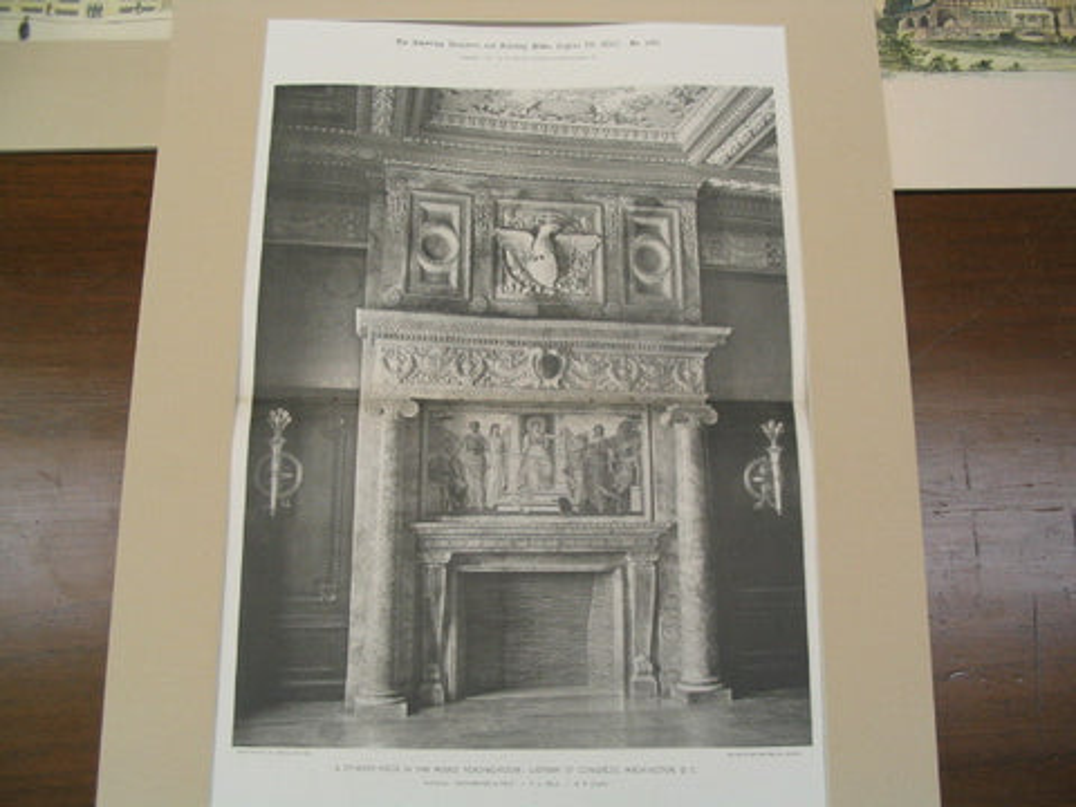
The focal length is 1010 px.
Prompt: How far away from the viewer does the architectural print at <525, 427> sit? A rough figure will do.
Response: I'd say 541 millimetres.

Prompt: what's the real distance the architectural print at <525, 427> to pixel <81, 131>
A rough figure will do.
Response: Roughly 302 millimetres.

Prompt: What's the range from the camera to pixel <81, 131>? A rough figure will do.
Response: It's 571 millimetres away.

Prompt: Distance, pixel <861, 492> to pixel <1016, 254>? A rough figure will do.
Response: It's about 168 millimetres.

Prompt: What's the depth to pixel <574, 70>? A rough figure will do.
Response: Approximately 572 millimetres.

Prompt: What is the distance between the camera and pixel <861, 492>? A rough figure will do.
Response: About 528 millimetres.

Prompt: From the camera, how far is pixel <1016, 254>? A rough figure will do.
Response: 567 millimetres from the camera.

